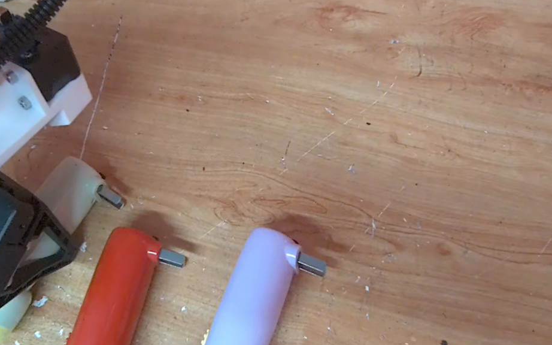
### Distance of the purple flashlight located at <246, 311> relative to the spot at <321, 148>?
136 millimeters

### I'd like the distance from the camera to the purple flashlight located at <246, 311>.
241 millimeters

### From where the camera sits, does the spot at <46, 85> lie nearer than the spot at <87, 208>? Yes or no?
yes

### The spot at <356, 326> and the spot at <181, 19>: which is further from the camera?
the spot at <181, 19>

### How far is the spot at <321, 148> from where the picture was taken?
322 millimeters

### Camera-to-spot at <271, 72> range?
353 millimeters

